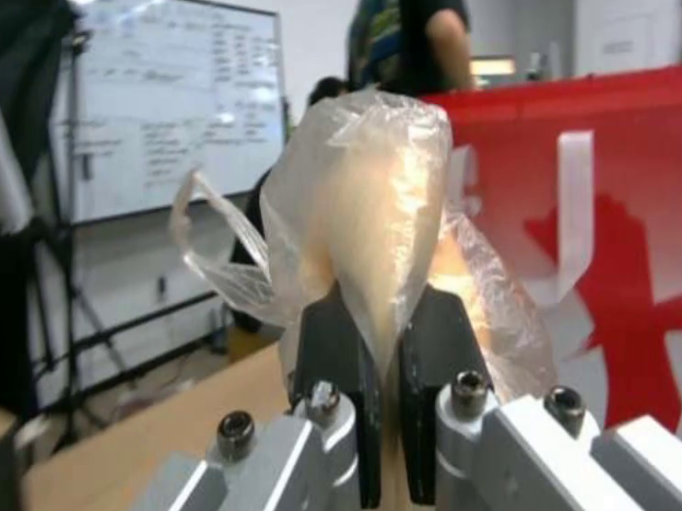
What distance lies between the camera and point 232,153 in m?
2.787

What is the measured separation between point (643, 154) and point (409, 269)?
0.326 metres

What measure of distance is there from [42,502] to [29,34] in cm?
84.6

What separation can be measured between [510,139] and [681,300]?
165mm

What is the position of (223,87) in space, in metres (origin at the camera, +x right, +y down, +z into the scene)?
(-0.707, -0.755, 2.693)

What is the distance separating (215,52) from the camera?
8.650ft

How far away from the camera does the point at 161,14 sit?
2.388 meters

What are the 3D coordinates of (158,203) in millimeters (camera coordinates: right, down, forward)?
(-998, -215, 2451)

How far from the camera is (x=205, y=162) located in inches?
104.27

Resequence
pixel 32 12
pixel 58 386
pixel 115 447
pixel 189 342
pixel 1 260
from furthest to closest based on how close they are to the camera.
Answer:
pixel 189 342, pixel 58 386, pixel 1 260, pixel 32 12, pixel 115 447

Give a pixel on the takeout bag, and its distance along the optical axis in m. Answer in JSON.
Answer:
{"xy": [633, 225], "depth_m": 0.362}

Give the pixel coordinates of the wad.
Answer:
(365, 206)

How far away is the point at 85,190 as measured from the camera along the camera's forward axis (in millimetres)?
2167

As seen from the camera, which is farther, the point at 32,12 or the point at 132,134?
the point at 132,134

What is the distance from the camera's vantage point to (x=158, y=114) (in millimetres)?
2401

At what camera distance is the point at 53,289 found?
7.008 ft

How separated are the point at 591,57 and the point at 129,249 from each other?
5.201 metres

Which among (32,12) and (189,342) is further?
(189,342)

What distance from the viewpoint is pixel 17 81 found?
0.951 meters
